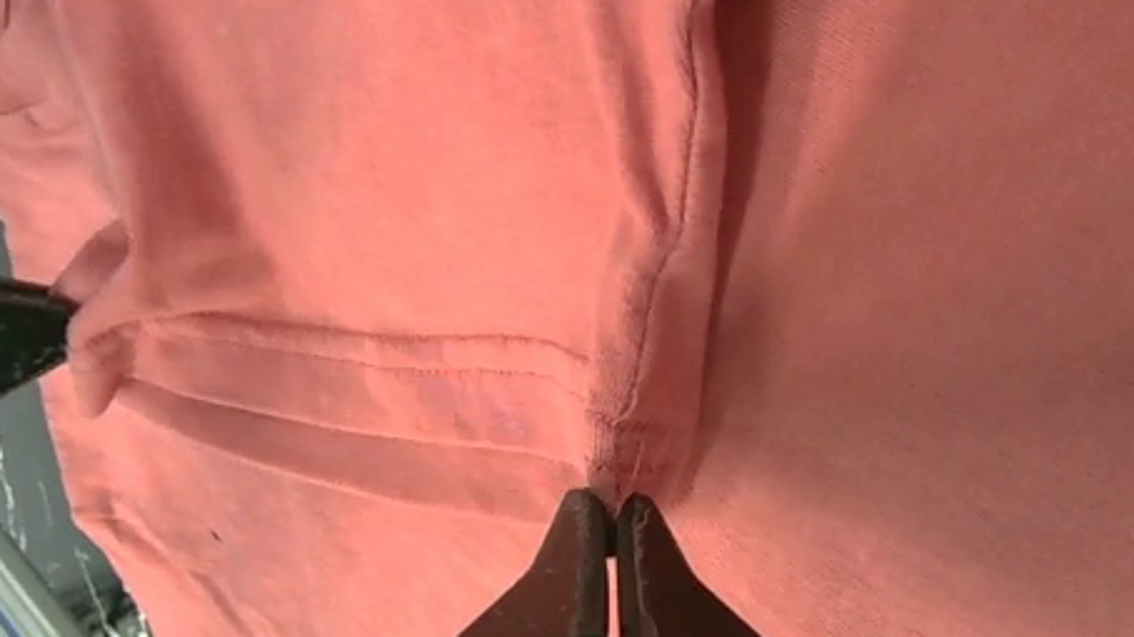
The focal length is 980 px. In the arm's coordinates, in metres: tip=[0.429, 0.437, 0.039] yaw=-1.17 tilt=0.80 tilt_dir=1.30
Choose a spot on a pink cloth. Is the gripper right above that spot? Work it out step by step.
Pink cloth: pixel (877, 168)
Where the gripper would land: (680, 464)
Gap right in the image ≈ 0.029 m
Gap up in the image ≈ 0.052 m
Image right, in the arm's axes = (cos(yaw), sin(yaw)) = (cos(-1.17), sin(-1.17)) = (0.390, -0.921)
Image up, in the arm's axes = (-sin(yaw), cos(yaw)) = (0.921, 0.390)
Move = gap right × image right + gap up × image up = 0.029 × (0.390, -0.921) + 0.052 × (0.921, 0.390) = (0.059, -0.006) m
New position = tip + move = (0.429, 0.437) + (0.059, -0.006) = (0.488, 0.431) m
Distance to move = √(0.059² + (-0.006)²) = 0.059 m
Lined up (within 0.02 m)? 0.059 ≥ 0.02, so no
